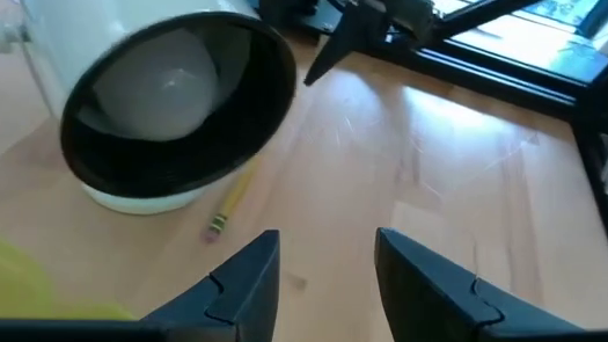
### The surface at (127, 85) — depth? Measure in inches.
6.4 inches.

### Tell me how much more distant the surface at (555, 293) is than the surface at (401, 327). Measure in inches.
7.8 inches.

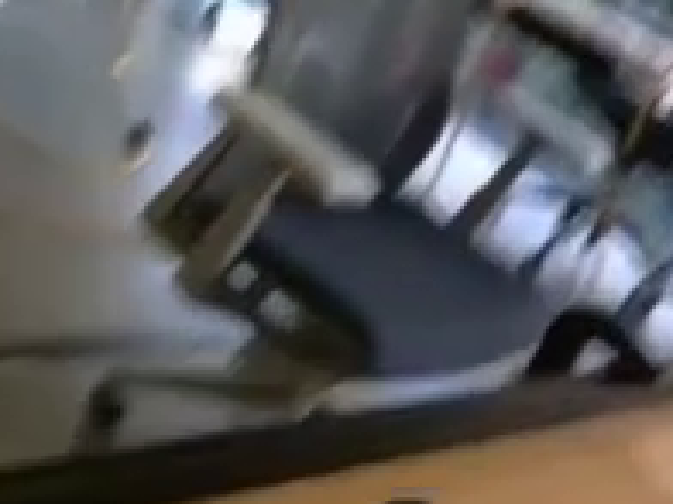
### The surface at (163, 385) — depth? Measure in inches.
86.2 inches.

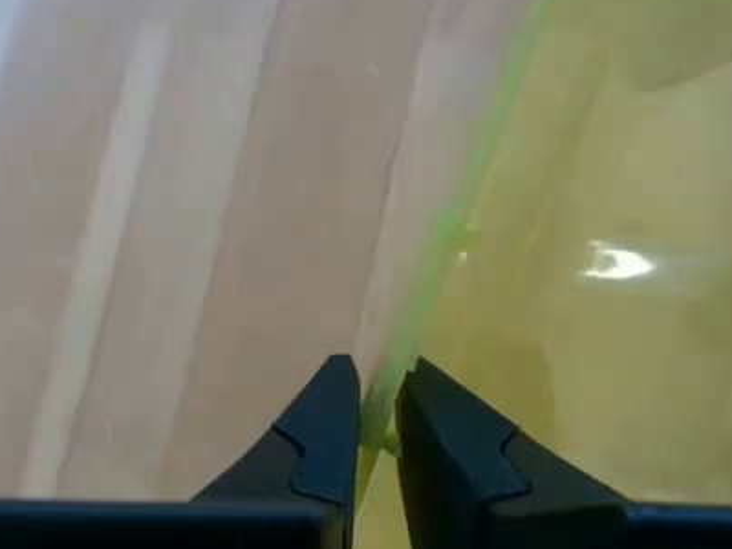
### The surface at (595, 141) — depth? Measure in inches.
6.9 inches.

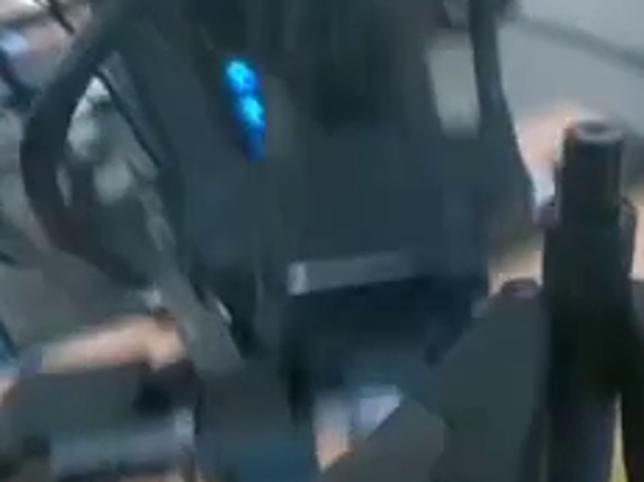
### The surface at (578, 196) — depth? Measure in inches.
3.8 inches.

